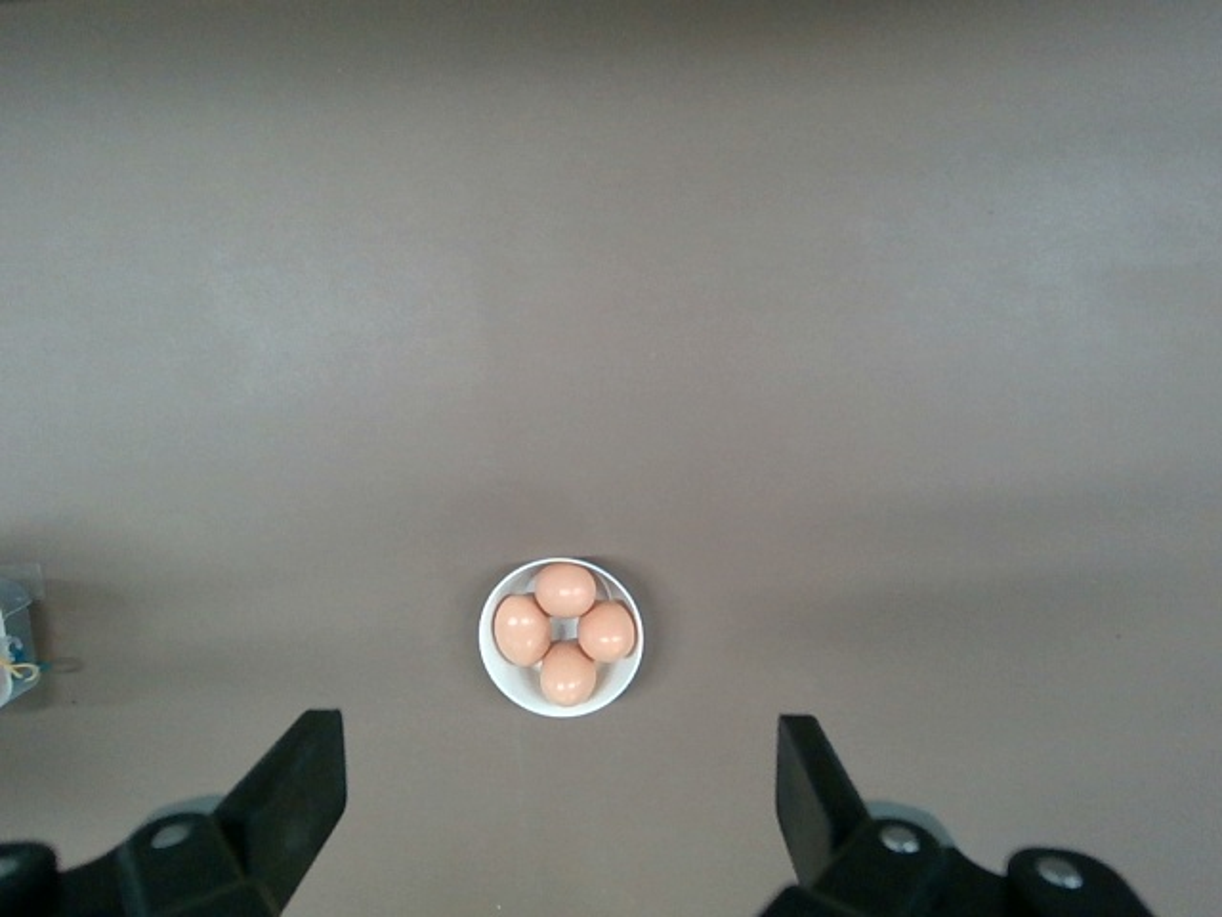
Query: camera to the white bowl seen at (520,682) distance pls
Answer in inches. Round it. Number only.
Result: 21
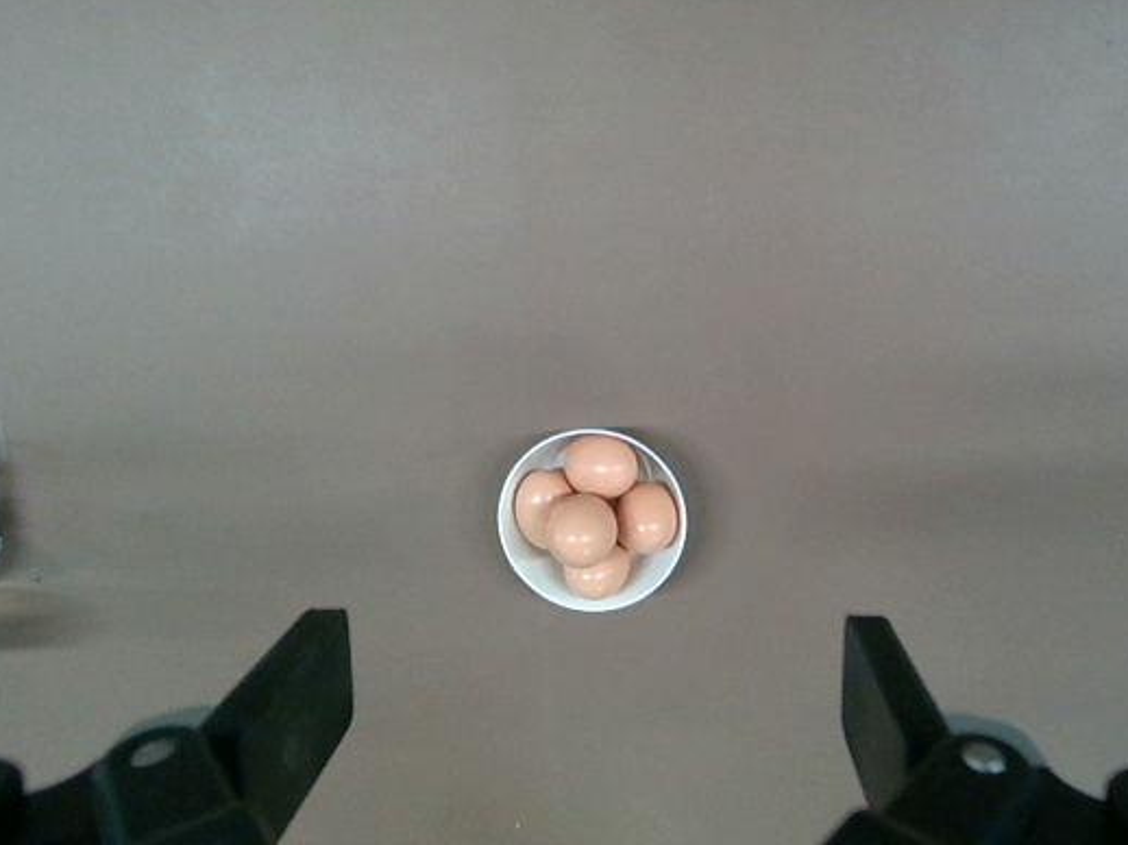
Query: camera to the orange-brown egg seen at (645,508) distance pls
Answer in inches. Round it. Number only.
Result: 20
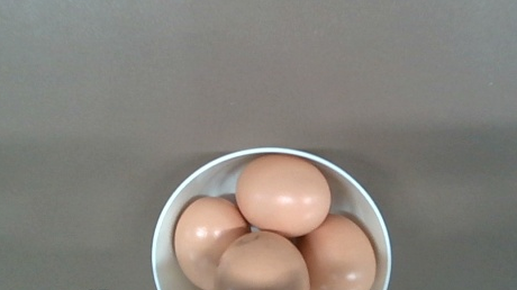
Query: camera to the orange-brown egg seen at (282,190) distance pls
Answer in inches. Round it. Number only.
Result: 8
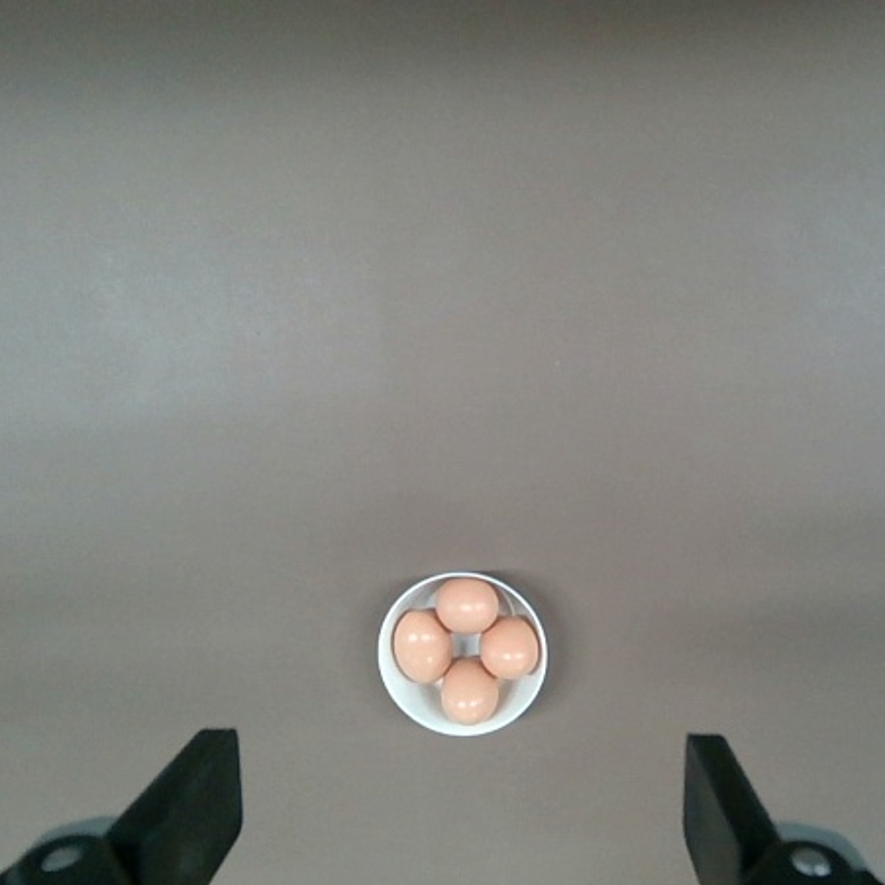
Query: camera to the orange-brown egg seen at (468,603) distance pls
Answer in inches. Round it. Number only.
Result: 20
